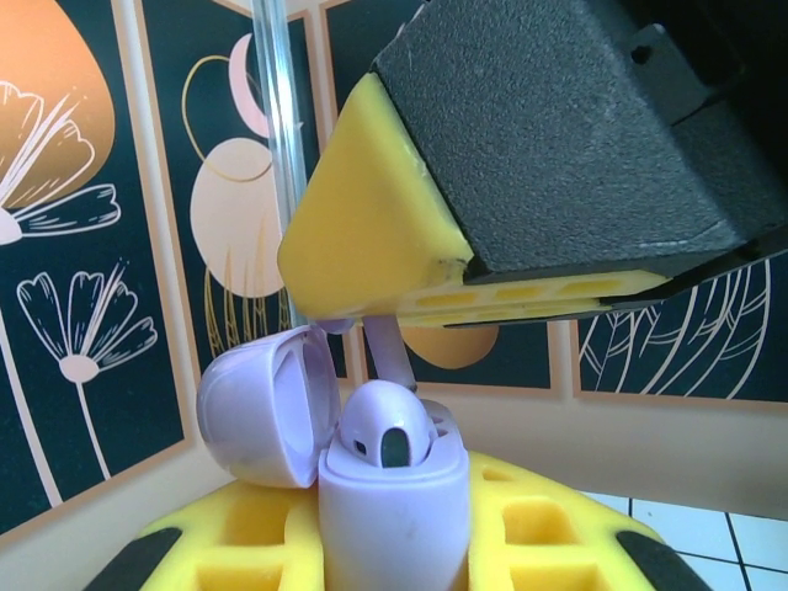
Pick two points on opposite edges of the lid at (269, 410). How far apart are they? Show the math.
Real size: about 2.1 cm
Endpoints: (252, 341), (289, 487)
Size in pixels = sqrt((289 - 252)^2 + (487 - 341)^2) = 151 px
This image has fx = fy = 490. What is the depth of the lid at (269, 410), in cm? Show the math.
Depth = focal length * real size / size in pixels = 490 * 2.1 / 151 = 6.8 cm
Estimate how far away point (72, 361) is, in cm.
52.6
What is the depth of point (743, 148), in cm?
6.9
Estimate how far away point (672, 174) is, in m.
0.064
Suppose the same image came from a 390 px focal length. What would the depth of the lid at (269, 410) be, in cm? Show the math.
Depth = focal length * real size / size in pixels = 390 * 2.1 / 151 = 5.4 cm
